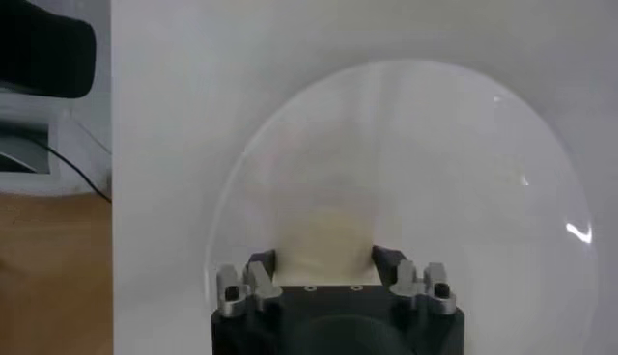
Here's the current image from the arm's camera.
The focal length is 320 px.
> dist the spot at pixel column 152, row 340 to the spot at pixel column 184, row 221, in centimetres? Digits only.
9.0
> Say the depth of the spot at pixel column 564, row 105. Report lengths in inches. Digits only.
11.4
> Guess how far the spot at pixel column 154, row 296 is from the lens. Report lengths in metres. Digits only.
0.233
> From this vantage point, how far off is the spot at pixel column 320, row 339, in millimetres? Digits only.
129
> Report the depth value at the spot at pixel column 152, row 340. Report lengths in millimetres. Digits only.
232
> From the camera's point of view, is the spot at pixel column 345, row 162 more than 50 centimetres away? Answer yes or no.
no
